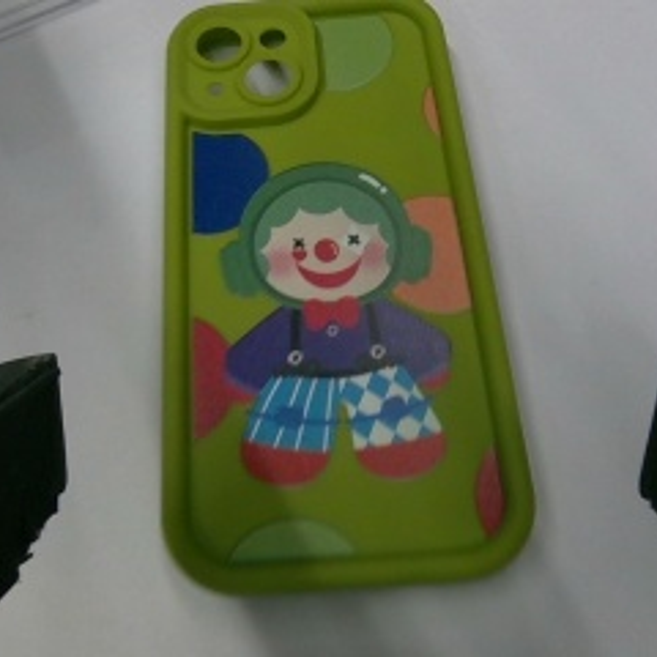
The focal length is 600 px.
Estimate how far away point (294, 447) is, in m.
0.124
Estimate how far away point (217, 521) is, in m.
0.120
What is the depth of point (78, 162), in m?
0.163
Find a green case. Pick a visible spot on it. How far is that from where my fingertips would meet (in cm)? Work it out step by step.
Where the fingertips would meet: at (339, 363), depth ~ 11.2 cm
Green case: at (346, 474), depth ~ 12.2 cm
Forward = object depth - fingertip depth = 12.2 - 11.2 = 1.0 cm
Right of the fingertips ~ 0.2 cm
Down from the fingertips ~ 2.3 cm
Distance = sqrt(forward**2 + right**2 + down**2) = sqrt(1.0**2 + 0.2**2 + 2.3**2) = 2.5 cm
